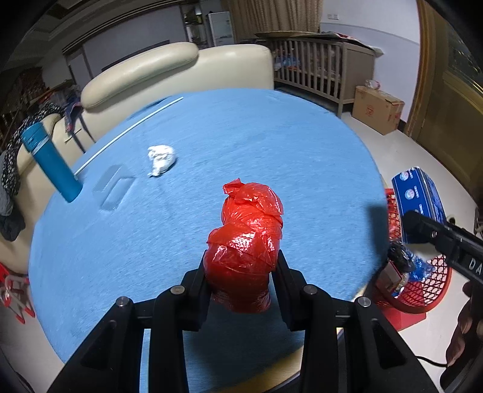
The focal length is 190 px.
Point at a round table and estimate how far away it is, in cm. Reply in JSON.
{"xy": [211, 145], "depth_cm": 33.5}
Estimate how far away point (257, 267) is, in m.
0.087
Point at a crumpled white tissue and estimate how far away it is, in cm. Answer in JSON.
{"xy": [161, 159], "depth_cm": 28.3}
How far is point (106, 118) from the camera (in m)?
0.546
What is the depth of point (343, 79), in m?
1.244
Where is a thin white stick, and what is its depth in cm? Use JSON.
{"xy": [130, 128], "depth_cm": 50.1}
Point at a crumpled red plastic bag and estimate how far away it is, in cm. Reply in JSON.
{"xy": [246, 242], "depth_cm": 8.9}
